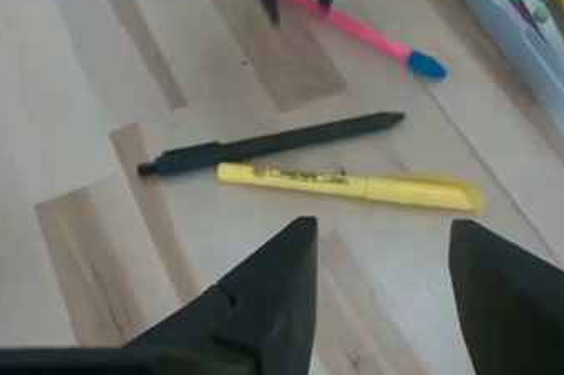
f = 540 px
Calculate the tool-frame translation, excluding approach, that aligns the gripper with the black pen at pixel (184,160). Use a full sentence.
To line the gripper up with the black pen at pixel (184,160) in its own frame, it should move 0.087 metres to the left and 0.046 metres down.
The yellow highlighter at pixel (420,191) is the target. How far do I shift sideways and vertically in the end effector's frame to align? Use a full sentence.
The alignment correction needed for the yellow highlighter at pixel (420,191) in the tool frame is 0.032 metres to the right and 0.063 metres down.
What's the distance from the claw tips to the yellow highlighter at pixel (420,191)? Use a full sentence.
From the end effector fingertips to the yellow highlighter at pixel (420,191) it is 0.172 metres.
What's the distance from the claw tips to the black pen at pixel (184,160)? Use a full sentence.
From the end effector fingertips to the black pen at pixel (184,160) it is 0.184 metres.
